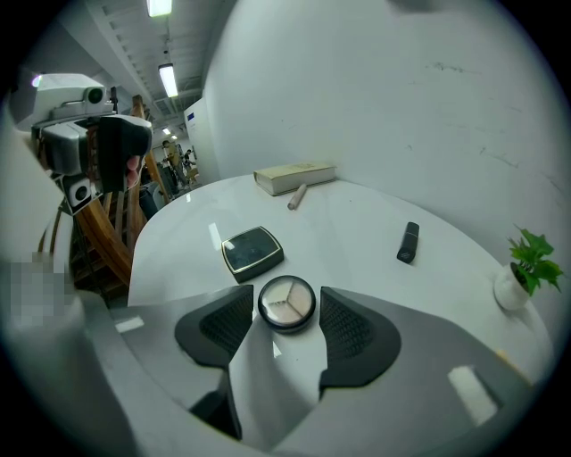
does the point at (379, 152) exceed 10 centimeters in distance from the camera Yes
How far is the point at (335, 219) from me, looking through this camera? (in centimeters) 23.2
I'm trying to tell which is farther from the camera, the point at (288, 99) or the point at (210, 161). point at (210, 161)
